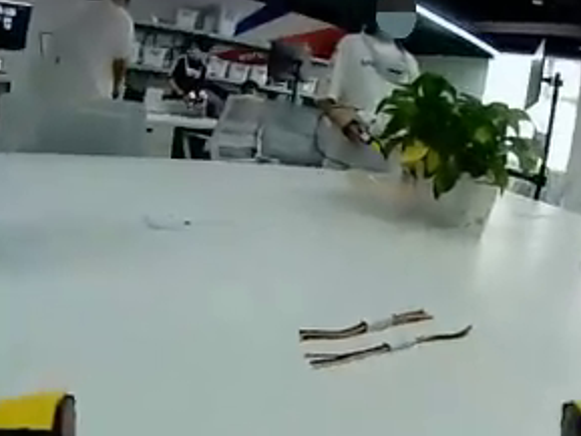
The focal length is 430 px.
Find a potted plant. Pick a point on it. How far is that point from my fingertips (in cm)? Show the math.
Where the fingertips would meet: pixel (318, 371), depth ≈ 12.4 cm
Potted plant: pixel (455, 141), depth ≈ 84.9 cm
Ahead = object depth - fingertip depth = 84.9 - 12.4 = 72.5 cm
Right of the fingertips ≈ 26.9 cm
Down from the fingertips ≈ -18.7 cm
Total distance = √(ahead² + right² + down²) = √(72.5² + 26.9² + (-18.7)²) = 79.6 cm
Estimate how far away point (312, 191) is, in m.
1.029
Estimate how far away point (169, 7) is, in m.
5.338
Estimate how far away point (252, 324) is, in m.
0.356
